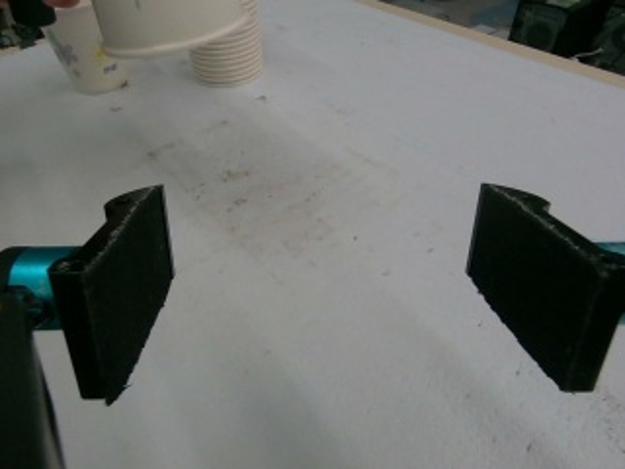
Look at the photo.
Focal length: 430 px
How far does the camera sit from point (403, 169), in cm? Around 31.1 cm.
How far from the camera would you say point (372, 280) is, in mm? Around 240 mm.
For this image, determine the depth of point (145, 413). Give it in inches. Around 7.4 in.
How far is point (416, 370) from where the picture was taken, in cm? Around 20.2 cm.
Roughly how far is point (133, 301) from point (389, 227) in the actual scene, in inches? Around 8.0 in.
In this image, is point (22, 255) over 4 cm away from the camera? Yes.
